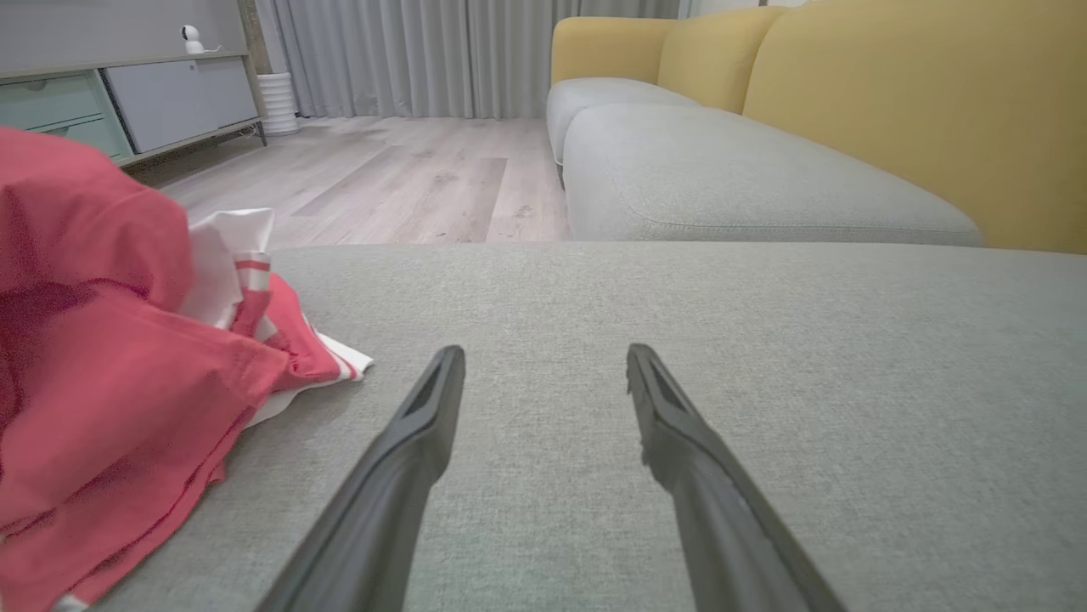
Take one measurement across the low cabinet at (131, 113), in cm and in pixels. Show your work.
Real span: about 38.3 cm
Edge pixels: (127, 61), (136, 162)
Span in the image = sqrt((136 - 127)^2 + (162 - 61)^2) = 101 px
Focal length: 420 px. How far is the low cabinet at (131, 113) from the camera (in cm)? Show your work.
Depth = focal length * real span / span in the image = 420 * 38.3 / 101 = 159.3 cm
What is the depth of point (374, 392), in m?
0.215
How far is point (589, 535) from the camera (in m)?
0.155
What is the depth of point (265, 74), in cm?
246.7
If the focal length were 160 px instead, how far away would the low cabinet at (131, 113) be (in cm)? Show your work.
Depth = focal length * real span / span in the image = 160 * 38.3 / 101 = 60.7 cm
